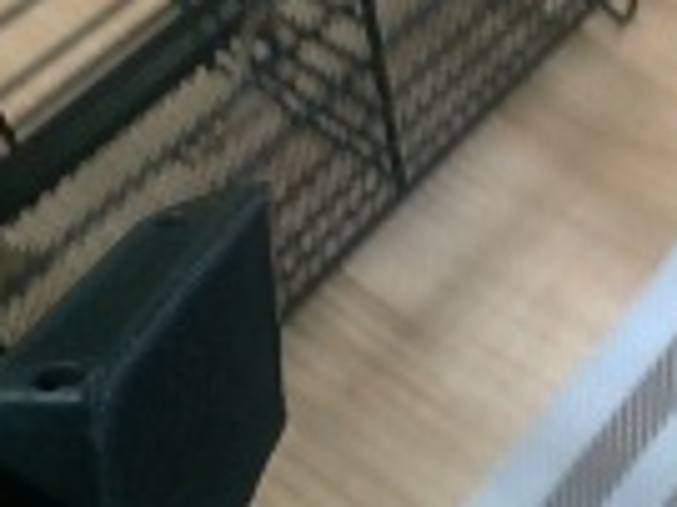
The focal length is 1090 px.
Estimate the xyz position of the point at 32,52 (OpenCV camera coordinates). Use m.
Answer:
(-0.096, -0.065, 0.368)

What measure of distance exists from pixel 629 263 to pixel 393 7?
0.389ft

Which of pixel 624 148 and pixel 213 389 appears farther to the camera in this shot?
pixel 624 148

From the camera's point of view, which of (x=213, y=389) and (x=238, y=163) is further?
(x=238, y=163)

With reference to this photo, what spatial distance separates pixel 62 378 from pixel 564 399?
205 mm

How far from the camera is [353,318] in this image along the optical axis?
289 mm

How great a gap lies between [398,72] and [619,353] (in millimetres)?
114

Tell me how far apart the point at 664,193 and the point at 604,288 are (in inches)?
1.40

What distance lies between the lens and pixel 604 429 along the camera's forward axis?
0.257 metres

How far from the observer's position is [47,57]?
35.1 cm

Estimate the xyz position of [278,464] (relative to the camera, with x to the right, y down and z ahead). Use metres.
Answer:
(-0.013, 0.050, 0.270)

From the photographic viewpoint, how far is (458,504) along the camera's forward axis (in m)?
0.254

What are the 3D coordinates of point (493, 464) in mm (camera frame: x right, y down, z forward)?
(37, 50, 258)

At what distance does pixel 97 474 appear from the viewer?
0.072 m

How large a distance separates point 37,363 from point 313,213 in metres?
0.232

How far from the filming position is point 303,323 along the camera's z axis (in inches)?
11.46

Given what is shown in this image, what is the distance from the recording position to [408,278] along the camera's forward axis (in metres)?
0.292

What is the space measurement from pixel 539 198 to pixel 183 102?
4.45 inches

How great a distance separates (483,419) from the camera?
266 mm

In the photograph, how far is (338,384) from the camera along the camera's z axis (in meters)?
0.279
